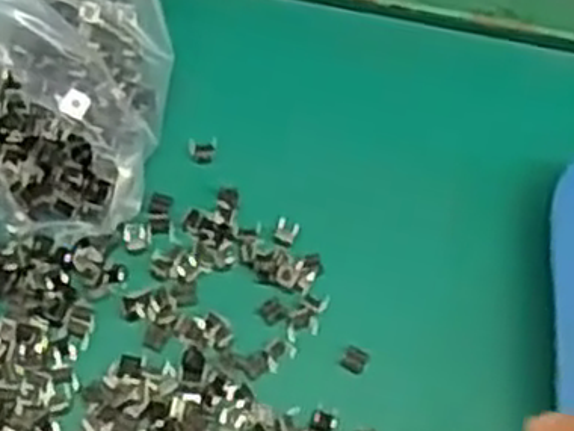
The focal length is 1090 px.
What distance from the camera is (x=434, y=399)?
0.32 m

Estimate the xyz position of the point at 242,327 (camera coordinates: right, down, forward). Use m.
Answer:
(-0.013, 0.032, 0.315)

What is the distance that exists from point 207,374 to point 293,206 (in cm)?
6.0

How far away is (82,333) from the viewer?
0.31 m

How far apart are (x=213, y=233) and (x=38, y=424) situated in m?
0.08

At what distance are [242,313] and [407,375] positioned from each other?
0.167ft

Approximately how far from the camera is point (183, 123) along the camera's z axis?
0.34m

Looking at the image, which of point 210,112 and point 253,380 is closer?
point 253,380

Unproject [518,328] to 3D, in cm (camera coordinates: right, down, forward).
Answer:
(6.9, 3.4, 33.2)

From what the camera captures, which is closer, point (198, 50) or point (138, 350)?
point (138, 350)

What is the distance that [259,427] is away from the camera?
30.1cm

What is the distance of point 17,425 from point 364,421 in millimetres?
97

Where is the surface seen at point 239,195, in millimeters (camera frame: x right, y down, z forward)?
(-15, -6, 332)

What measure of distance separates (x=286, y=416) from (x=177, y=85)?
11.0 cm

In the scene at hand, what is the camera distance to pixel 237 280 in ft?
1.05

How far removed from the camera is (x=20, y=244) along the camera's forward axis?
1.014ft

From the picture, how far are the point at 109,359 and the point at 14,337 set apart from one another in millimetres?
28

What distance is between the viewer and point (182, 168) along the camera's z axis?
33.2 cm

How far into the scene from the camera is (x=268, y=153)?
34.2 centimetres

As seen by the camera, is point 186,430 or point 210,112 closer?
point 186,430

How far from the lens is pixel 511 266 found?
342 mm
